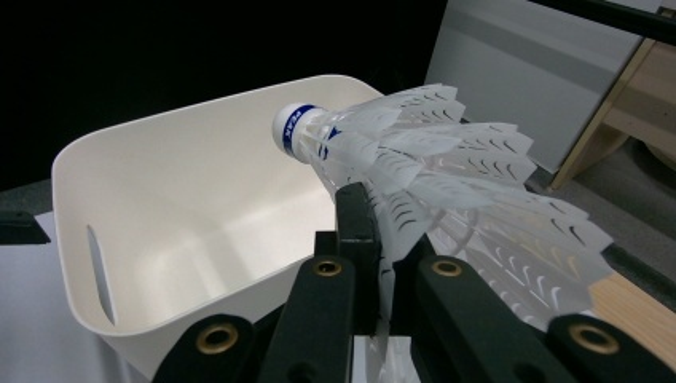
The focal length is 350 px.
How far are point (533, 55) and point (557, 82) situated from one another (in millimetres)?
131

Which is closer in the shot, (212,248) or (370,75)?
(212,248)

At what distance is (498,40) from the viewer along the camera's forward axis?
132.6cm

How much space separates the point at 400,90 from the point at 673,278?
3.766 ft

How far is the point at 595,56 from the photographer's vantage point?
43.46 inches

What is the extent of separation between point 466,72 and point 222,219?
1.409 meters

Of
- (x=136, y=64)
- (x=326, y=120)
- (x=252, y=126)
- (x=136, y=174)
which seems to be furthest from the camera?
(x=136, y=64)

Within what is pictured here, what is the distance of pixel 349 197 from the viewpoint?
0.095m

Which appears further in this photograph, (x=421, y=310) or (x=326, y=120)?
(x=326, y=120)

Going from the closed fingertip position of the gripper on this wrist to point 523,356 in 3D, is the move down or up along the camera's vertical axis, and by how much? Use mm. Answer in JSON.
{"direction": "down", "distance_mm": 17}

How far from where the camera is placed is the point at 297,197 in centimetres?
40.7

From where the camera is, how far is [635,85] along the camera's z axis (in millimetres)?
1074

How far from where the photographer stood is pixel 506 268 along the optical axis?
10.4 cm

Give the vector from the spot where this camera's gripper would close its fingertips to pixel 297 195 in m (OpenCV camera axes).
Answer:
(-0.056, -0.001, 0.295)

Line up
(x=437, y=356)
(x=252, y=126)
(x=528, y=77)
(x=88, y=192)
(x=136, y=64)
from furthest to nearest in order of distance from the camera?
(x=528, y=77) > (x=136, y=64) > (x=252, y=126) > (x=88, y=192) > (x=437, y=356)

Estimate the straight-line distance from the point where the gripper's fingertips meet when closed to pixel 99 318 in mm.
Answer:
163

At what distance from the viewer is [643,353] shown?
53 millimetres

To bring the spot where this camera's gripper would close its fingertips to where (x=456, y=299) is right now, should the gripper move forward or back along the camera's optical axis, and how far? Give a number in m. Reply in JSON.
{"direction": "back", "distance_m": 0.052}

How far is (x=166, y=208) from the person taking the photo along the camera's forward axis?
324mm

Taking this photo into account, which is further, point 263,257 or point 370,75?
point 370,75

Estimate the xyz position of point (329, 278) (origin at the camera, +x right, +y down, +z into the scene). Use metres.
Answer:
(-0.002, 0.017, 0.068)

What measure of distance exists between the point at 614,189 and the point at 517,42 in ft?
2.451

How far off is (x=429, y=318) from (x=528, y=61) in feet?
4.825

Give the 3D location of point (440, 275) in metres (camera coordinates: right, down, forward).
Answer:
(0.020, 0.016, 0.068)

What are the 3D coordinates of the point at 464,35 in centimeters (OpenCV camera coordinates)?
(52.8, -64.3, 143.0)

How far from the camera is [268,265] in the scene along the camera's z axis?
0.347m

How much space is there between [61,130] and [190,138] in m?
0.954
